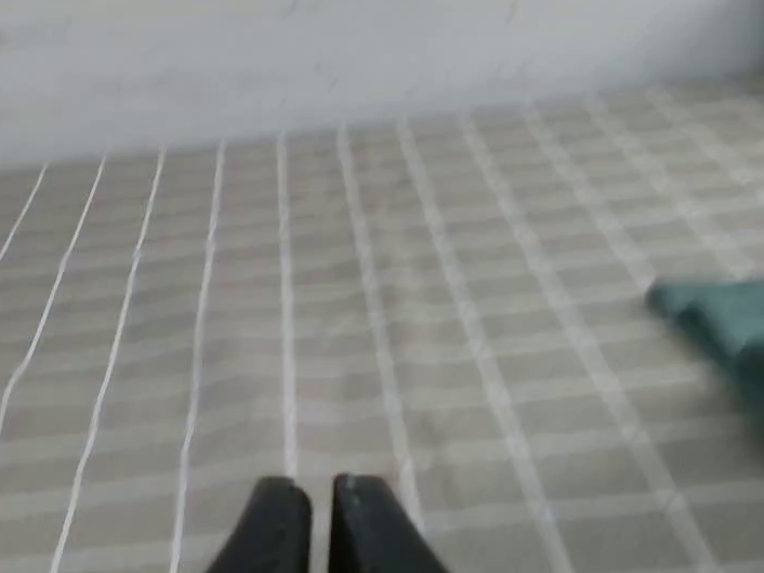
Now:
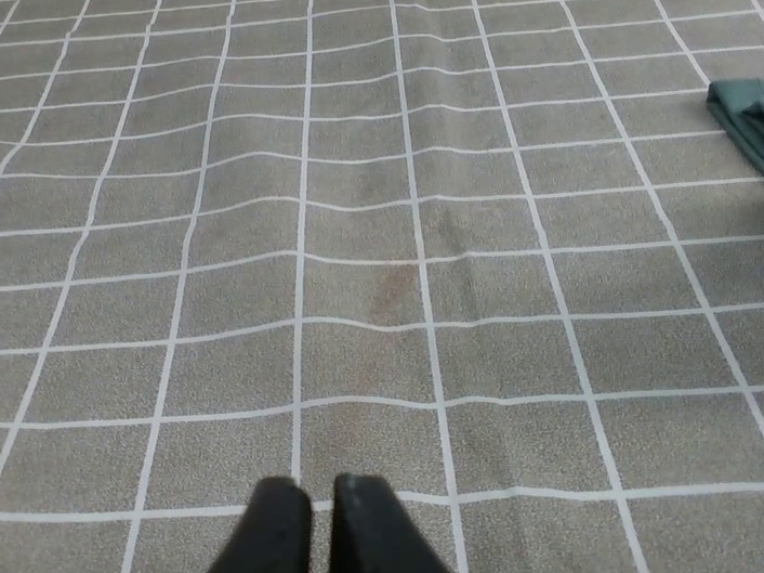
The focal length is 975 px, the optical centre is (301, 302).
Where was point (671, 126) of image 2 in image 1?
[619, 325]
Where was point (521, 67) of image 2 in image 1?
[477, 278]
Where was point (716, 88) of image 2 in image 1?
[654, 292]
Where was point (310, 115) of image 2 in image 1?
[290, 332]
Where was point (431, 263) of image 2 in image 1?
[414, 457]
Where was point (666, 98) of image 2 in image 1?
[611, 301]
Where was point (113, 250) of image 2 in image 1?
[116, 461]
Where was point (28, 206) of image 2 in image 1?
[34, 424]
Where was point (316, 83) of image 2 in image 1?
[293, 300]
